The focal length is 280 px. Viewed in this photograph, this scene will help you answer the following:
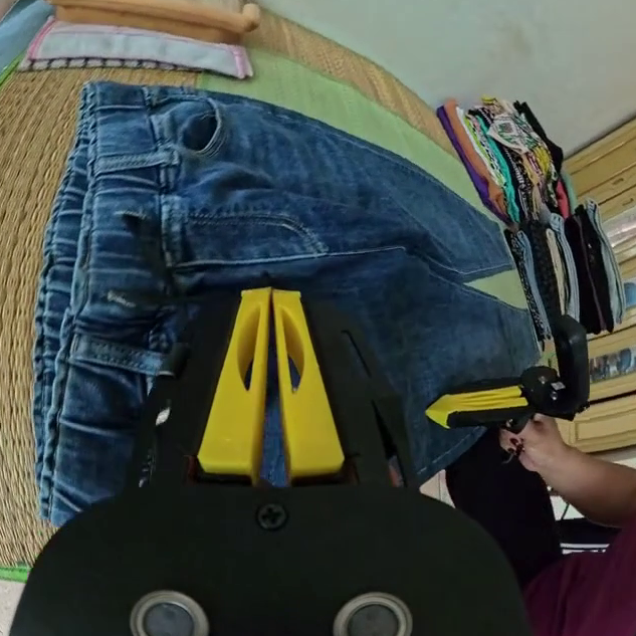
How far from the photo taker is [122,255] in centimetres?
19.2

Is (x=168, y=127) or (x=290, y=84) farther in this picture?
(x=290, y=84)

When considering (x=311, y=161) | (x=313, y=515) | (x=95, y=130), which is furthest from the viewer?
(x=311, y=161)

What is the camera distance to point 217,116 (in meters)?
0.30

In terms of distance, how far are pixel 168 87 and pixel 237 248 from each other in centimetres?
27.4

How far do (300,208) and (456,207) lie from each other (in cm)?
65.1

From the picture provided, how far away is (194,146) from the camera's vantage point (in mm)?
267

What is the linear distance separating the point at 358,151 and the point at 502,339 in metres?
0.62

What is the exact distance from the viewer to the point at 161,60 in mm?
272

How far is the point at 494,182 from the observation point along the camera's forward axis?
94.2 cm

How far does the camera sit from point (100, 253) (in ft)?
0.59

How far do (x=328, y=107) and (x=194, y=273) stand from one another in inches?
20.65

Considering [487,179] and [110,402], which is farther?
[487,179]

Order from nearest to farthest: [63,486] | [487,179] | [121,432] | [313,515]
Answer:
[313,515], [63,486], [121,432], [487,179]

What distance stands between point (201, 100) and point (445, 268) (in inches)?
20.26

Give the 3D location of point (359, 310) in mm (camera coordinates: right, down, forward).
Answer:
(54, -9, 365)

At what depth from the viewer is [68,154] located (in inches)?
7.78

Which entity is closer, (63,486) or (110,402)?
(63,486)

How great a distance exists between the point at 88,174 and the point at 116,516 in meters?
0.30

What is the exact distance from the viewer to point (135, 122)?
22.3 cm

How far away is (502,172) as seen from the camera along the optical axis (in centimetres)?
92.1

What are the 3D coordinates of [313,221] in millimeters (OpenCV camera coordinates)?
(-3, -116, 330)

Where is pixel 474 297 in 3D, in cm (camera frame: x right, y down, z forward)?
(38.6, -4.5, 64.3)
